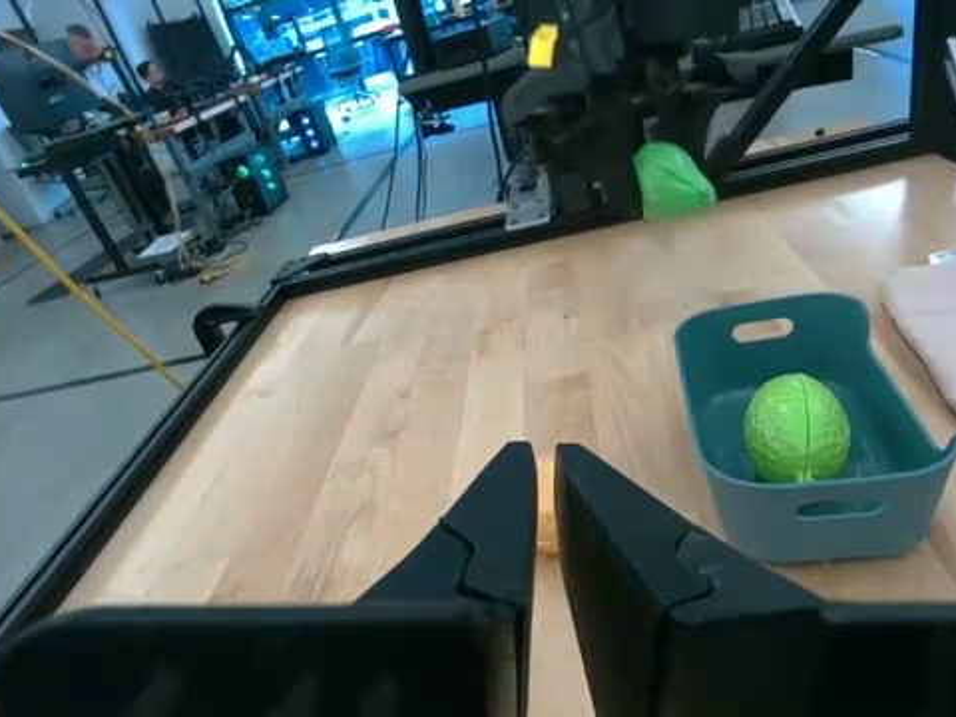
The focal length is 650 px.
### how wide would u say the container @ (853, 516) is
A. 10.6 cm
B. 15.2 cm
A

### If I'm looking through this camera, how far away is the container @ (853, 516)?
A. 16.9 cm
B. 26.6 cm
B

